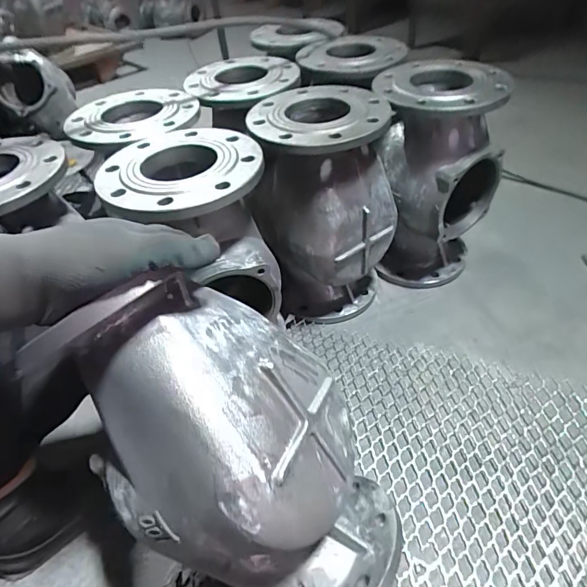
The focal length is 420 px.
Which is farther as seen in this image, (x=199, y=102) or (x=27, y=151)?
(x=199, y=102)

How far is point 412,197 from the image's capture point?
0.729m

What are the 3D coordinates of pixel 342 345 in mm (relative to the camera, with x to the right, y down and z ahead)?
(90, 96, 775)

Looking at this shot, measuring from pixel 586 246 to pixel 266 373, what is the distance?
2.665 ft

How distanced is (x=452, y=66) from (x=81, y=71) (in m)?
2.077

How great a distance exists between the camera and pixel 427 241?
2.788 feet

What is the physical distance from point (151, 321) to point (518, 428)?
0.560 m

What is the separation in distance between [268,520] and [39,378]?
0.317m

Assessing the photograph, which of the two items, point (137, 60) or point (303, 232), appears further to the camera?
point (137, 60)

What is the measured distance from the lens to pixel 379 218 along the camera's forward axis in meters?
0.701

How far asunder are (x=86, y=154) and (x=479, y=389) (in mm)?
896

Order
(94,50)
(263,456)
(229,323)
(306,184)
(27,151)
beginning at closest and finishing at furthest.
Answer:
1. (263,456)
2. (229,323)
3. (27,151)
4. (306,184)
5. (94,50)

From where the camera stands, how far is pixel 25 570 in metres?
0.543

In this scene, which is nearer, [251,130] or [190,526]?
[190,526]

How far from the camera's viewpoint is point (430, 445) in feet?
2.064

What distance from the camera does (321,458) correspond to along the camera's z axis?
0.377m

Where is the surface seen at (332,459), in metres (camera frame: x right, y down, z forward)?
(0.036, 0.153, 0.387)

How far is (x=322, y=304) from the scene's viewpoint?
82.7 centimetres

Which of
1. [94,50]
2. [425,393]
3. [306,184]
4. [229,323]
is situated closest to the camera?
[229,323]

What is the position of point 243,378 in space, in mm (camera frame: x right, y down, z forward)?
(-42, 72, 354)

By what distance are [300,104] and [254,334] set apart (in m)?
0.445

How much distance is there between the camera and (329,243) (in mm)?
657

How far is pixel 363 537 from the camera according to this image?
44.2 centimetres
